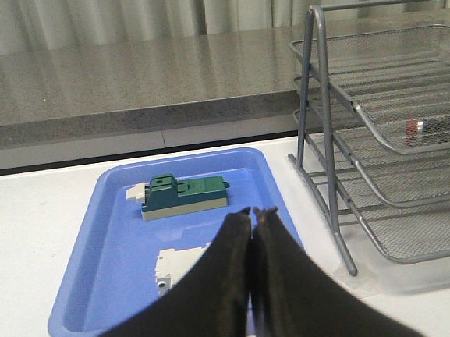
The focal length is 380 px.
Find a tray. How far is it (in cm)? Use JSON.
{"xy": [108, 283], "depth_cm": 44.0}
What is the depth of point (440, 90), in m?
0.49
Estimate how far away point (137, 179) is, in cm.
63.3
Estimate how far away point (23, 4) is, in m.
1.16
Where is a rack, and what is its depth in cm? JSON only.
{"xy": [401, 101], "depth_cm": 46.0}
